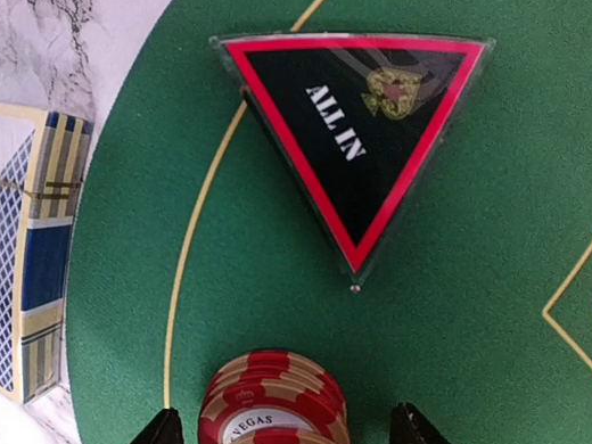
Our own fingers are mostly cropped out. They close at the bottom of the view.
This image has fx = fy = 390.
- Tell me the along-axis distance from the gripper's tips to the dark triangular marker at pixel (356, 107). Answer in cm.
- 2.4 cm
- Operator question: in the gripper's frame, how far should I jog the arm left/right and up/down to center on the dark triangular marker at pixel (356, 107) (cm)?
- 1.5 cm to the right / 7.6 cm up
